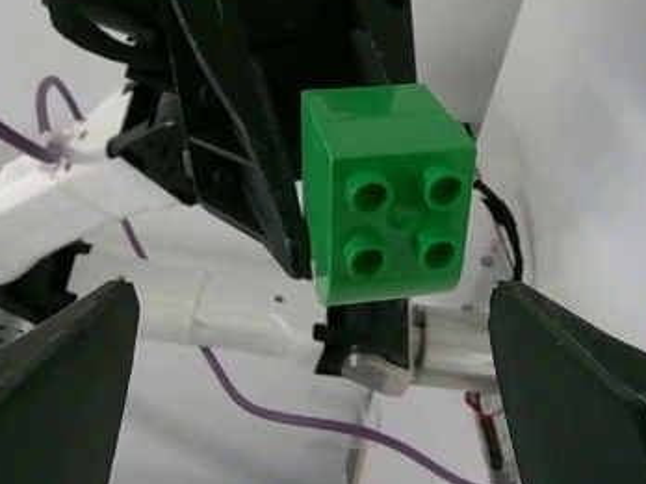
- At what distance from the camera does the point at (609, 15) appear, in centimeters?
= 51.3
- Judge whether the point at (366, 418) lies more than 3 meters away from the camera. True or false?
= False
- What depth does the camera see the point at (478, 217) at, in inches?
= 28.8
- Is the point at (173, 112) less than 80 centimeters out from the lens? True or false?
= True
